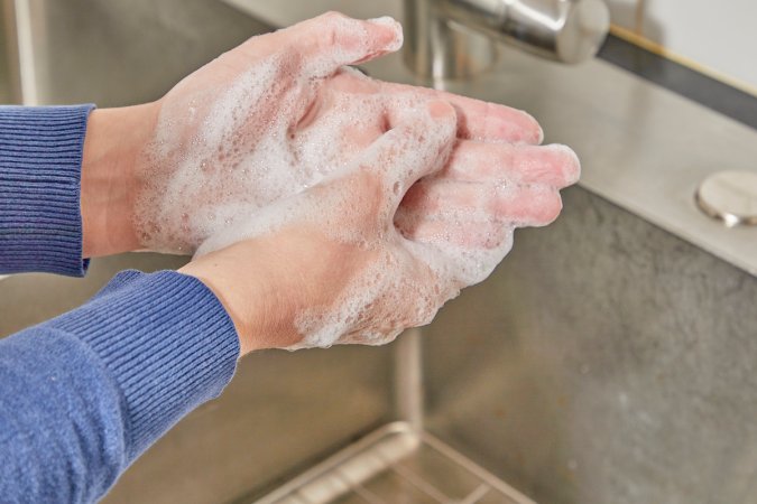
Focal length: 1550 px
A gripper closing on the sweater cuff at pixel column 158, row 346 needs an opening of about 0.066 metres.
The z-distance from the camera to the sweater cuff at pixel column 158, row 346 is 0.661 metres.
